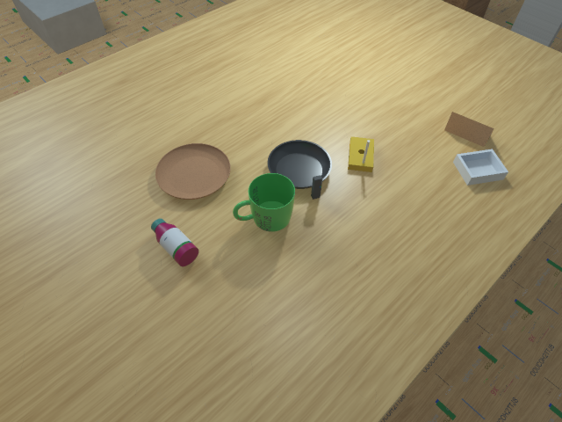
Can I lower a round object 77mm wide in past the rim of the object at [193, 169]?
Yes
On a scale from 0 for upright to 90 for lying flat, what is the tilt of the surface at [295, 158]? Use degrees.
90
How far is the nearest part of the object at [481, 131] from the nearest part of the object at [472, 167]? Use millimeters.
33
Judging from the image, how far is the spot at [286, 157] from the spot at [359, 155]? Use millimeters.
171
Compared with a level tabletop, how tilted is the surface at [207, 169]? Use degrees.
0
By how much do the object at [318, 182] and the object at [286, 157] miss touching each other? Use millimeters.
7
